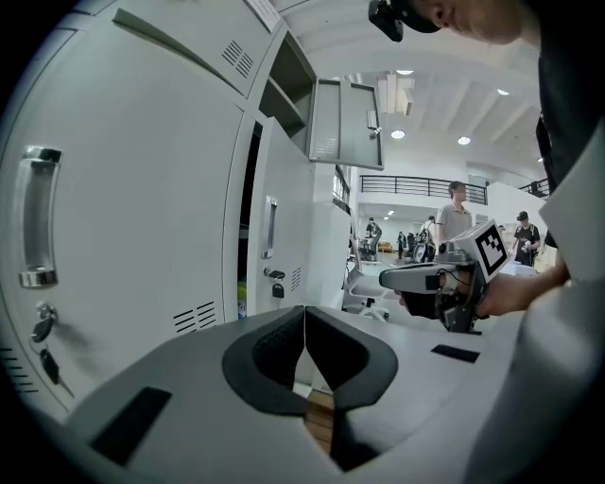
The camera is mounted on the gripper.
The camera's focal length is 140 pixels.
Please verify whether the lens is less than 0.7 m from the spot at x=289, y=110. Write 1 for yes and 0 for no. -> 1
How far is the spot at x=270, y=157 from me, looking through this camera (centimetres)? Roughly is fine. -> 22 cm
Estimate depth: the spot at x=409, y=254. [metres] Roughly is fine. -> 3.93 m
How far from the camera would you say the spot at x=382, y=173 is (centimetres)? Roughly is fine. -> 534 cm
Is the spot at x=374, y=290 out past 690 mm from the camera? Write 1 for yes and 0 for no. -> 1
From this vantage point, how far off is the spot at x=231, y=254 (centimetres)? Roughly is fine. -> 22 cm
